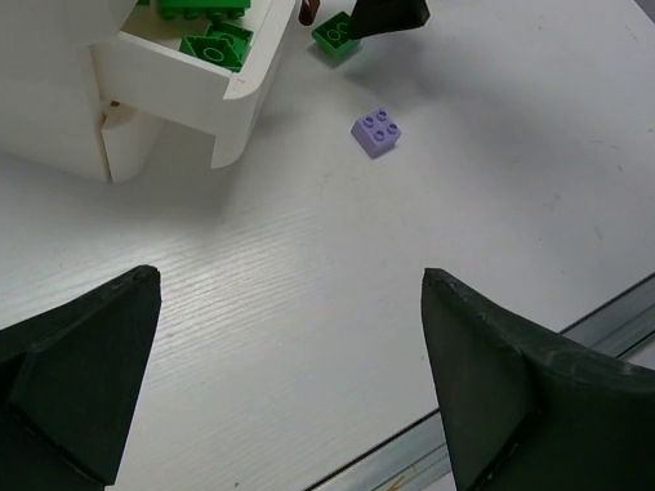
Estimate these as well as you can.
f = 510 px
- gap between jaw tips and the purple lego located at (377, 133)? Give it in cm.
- 32.6 cm
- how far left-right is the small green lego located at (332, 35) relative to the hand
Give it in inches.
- 1.1 in to the right
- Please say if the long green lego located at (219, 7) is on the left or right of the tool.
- left
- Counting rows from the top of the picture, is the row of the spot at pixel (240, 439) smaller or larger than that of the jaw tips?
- larger
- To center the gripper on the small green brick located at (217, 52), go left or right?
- left
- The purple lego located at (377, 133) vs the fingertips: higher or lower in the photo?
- higher
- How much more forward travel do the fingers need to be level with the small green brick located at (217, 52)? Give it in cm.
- 20.3 cm
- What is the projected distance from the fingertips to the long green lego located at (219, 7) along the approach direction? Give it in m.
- 0.257 m
